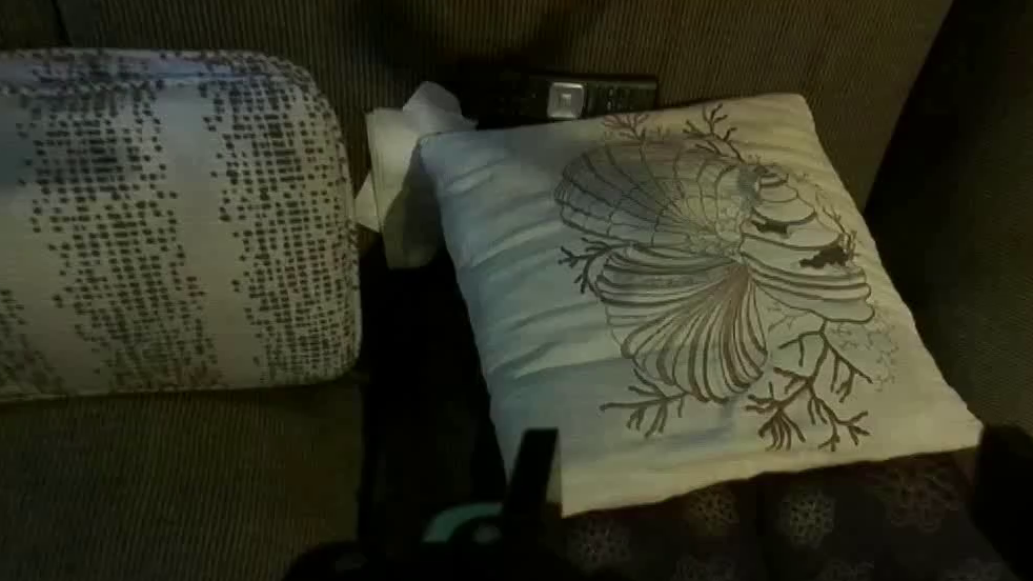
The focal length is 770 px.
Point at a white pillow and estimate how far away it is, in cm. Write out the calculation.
Pixel: (160, 233)
Edges: (152, 50), (155, 391)
Size in pixels = √((155 - 152)² + (391 - 50)²) = 341 px
True size ≈ 28.0 cm
Depth = focal length · true size / size in pixels = 770 · 28.0 / 341 = 63.2 cm
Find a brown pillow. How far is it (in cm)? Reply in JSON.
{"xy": [811, 522], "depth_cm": 66.1}
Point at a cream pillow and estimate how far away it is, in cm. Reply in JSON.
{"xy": [706, 297], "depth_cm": 61.8}
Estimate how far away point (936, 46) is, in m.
0.84
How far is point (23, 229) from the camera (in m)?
0.55
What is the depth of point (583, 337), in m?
0.59
